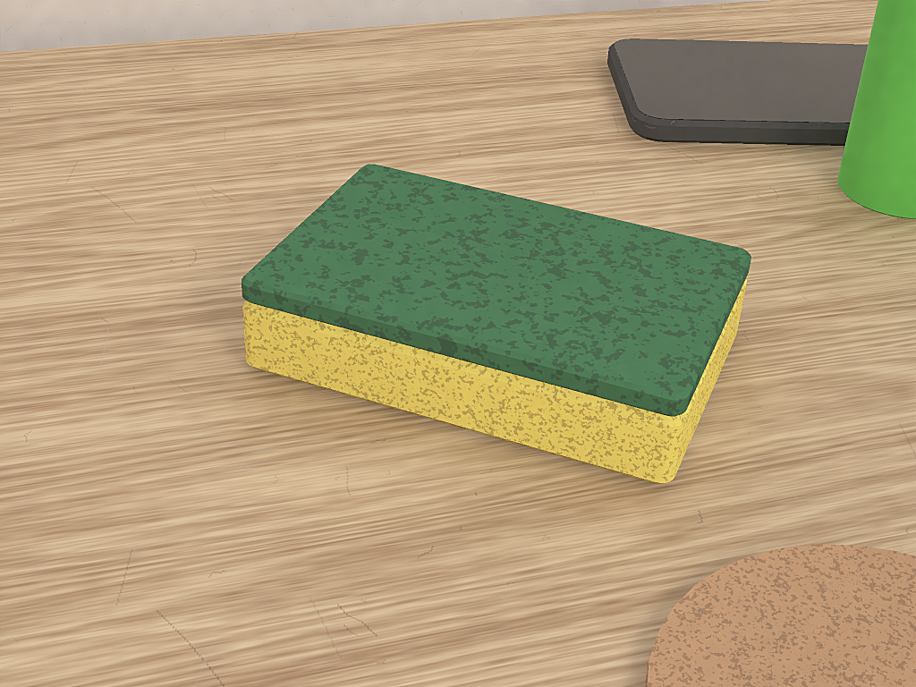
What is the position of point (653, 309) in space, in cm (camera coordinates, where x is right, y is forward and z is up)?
(4.5, 30.5, 0.8)

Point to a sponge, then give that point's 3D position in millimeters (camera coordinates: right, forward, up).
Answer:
(502, 317), at (10, 299, 6)

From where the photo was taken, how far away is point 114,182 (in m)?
0.399

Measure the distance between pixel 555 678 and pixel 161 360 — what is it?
0.437 feet

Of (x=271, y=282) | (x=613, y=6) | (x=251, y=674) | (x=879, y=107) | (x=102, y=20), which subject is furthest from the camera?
(x=613, y=6)

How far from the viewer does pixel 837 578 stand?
0.869 feet

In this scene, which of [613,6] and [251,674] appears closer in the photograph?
[251,674]

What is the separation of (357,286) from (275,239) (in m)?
0.075

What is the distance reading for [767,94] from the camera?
0.455m

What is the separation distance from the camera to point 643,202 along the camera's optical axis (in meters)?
0.403

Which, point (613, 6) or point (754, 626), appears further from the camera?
point (613, 6)

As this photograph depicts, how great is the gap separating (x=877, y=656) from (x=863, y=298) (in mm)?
139

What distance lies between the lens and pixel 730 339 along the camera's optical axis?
329 mm

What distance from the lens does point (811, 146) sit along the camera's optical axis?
442mm

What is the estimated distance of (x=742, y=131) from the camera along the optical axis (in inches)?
17.19

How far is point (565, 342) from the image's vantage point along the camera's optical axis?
0.958 ft

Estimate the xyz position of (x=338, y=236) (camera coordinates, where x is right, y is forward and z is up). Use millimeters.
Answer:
(-30, 326, 26)

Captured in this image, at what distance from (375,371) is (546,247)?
55mm
